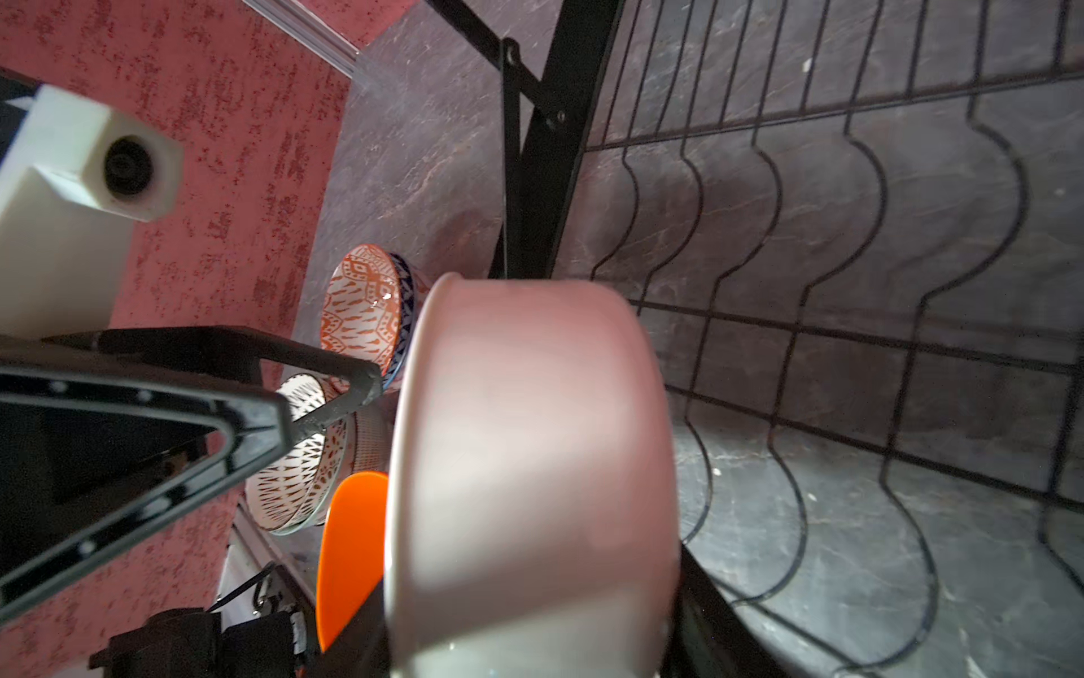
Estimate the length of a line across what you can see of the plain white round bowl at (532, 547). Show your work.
Actual span ≈ 5.2 cm
Edges: (389, 475), (674, 475)
Span in the image = 674 − 389 = 285 px
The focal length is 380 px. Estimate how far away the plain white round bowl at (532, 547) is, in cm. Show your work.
Depth = focal length × actual span / span in the image = 380 × 5.2 / 285 = 6.9 cm
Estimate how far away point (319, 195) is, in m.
0.685
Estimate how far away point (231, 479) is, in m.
0.100
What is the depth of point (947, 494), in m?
0.139
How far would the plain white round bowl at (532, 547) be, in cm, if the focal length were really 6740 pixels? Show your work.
Depth = focal length × actual span / span in the image = 6740 × 5.2 / 285 = 123.0 cm
